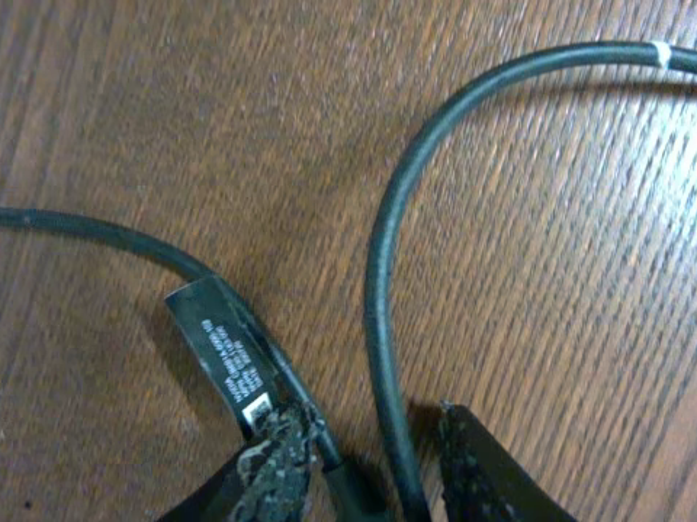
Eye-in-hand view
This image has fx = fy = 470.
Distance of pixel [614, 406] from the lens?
Roughly 93mm
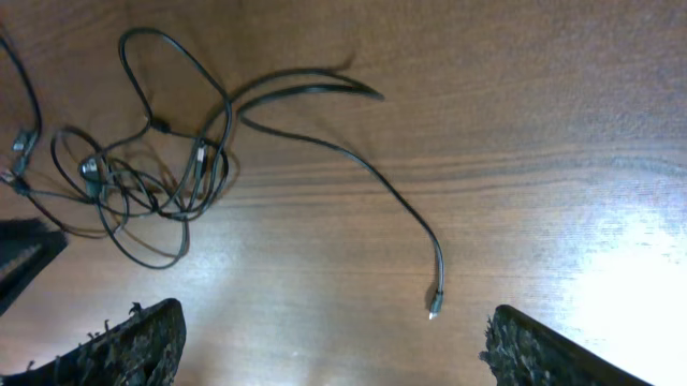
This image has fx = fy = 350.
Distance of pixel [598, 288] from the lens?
Roughly 243mm
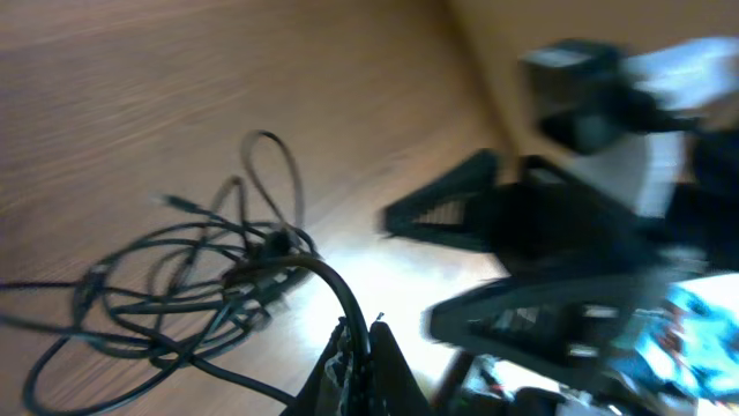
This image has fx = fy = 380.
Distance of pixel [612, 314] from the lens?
Roughly 137mm
